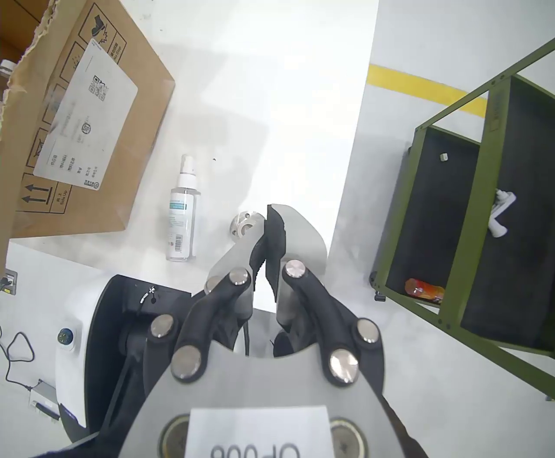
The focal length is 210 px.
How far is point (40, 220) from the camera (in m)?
0.178
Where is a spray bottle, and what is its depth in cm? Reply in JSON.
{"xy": [184, 199], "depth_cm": 26.7}
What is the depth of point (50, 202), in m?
0.182
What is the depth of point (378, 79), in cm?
91.6
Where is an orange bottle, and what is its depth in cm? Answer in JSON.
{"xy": [417, 288], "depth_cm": 74.4}
